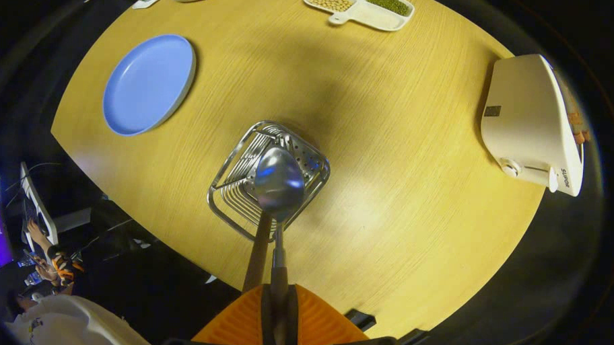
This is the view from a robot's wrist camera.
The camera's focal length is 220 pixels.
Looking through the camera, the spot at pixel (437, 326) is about 27.6 centimetres away.
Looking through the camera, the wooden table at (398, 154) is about 26.0 centimetres away.
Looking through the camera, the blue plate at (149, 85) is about 26.8 centimetres away.
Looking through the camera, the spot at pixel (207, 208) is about 28.0 centimetres away.
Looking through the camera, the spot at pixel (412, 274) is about 27.0 centimetres away.
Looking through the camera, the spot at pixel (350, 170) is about 26.6 centimetres away.
